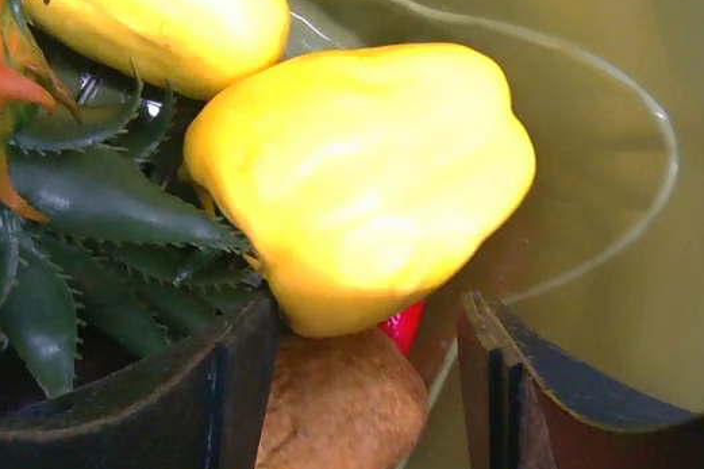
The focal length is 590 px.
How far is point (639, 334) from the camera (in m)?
0.157
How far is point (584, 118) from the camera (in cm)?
16.4
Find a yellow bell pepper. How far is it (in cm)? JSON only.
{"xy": [361, 149], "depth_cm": 12.9}
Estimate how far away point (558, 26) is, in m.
0.151
